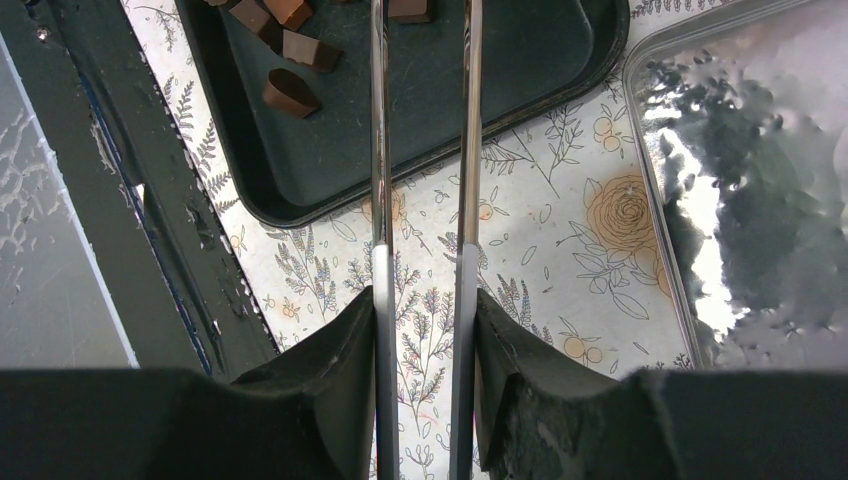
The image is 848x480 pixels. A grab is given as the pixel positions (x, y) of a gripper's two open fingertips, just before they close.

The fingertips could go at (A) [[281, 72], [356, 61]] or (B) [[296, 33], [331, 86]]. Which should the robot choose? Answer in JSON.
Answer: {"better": "B", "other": "blocked"}

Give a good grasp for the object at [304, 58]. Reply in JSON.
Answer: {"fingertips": [[318, 83], [324, 34]]}

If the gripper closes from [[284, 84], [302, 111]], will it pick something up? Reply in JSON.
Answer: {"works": false, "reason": "too_narrow"}

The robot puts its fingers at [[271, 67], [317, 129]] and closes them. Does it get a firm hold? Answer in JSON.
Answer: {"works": true}

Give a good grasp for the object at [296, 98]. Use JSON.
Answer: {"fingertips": [[276, 117], [313, 85]]}

